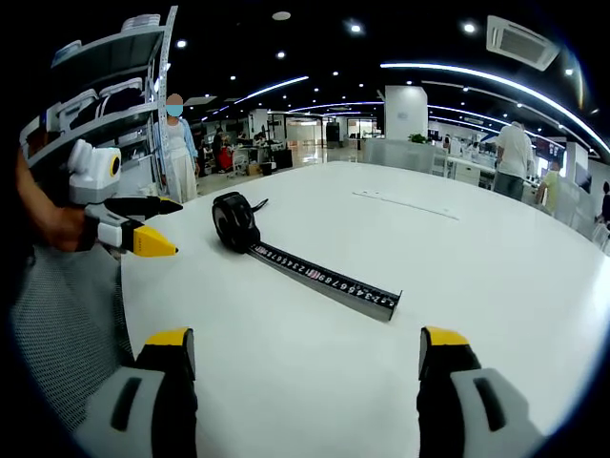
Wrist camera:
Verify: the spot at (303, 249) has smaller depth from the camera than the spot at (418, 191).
Yep
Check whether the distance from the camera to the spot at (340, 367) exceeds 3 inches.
Yep
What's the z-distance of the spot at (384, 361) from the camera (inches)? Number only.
5.5
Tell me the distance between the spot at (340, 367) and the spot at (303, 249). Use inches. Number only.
7.6
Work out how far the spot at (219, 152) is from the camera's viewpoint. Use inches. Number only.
178.2
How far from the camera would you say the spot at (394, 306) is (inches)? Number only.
7.0
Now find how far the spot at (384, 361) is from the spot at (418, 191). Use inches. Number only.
23.2
